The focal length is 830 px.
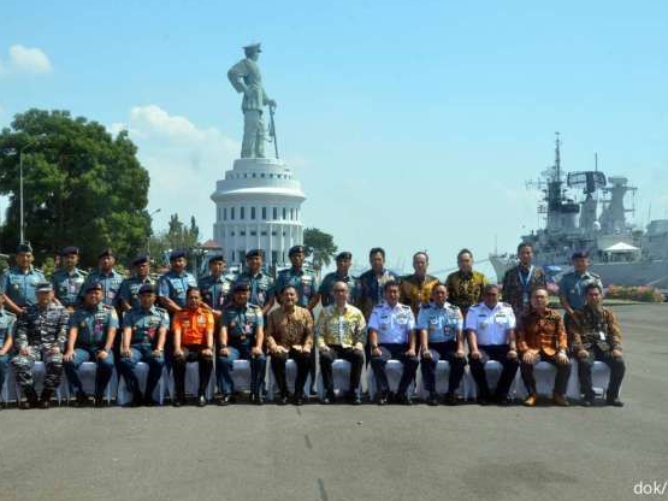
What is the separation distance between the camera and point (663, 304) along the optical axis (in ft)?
137

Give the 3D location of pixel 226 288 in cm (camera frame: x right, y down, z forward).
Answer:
(-141, 50, 1088)

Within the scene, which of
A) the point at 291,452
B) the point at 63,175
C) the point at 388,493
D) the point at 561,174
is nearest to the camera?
the point at 388,493

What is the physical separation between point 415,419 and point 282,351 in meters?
1.82

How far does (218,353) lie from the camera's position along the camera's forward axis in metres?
9.71

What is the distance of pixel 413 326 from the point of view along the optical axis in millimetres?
9963

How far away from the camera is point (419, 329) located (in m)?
10.0

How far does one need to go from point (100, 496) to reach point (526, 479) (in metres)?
3.08

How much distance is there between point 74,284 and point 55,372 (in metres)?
1.53

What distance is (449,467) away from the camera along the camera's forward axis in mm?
6565

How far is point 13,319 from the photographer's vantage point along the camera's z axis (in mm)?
9541

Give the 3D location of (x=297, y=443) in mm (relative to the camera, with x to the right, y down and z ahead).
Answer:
(-322, 1721, 7407)

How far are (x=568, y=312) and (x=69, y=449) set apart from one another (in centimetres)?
611

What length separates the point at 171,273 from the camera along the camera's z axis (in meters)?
10.6

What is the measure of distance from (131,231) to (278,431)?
44.8 metres

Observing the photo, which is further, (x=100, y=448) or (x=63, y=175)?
(x=63, y=175)

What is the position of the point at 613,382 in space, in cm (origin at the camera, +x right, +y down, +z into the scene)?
(323, 153, 975)

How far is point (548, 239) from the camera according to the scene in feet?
237

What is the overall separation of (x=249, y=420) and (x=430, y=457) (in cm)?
232

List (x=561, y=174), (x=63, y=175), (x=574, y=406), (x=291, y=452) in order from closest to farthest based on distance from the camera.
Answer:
(x=291, y=452) < (x=574, y=406) < (x=63, y=175) < (x=561, y=174)

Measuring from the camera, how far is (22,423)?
27.3 feet

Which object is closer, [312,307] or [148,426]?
[148,426]

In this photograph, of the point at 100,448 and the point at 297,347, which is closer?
the point at 100,448
